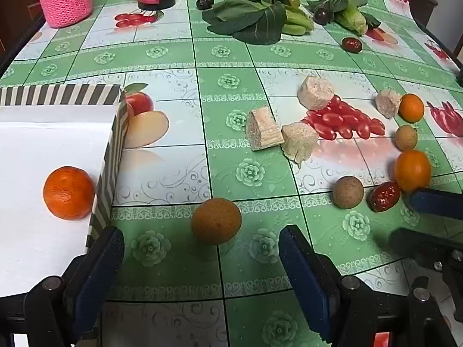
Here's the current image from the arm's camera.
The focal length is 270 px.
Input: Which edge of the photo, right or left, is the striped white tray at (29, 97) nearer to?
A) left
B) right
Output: A
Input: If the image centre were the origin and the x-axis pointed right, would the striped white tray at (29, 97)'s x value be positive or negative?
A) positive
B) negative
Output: B
